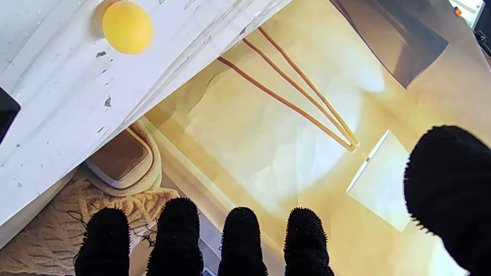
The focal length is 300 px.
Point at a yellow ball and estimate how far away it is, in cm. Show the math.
Position in the image: (126, 24)
Edges: (110, 44), (144, 10)
Span in the image = √((144 − 110)² + (44 − 10)²) = 48 px
Real span ≈ 3.9 cm
Distance from the camera = focal length × real span / span in the image = 300 × 3.9 / 48 = 24.4 cm
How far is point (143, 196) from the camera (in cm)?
54.6
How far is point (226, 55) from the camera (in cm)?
68.0
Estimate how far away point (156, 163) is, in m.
0.566
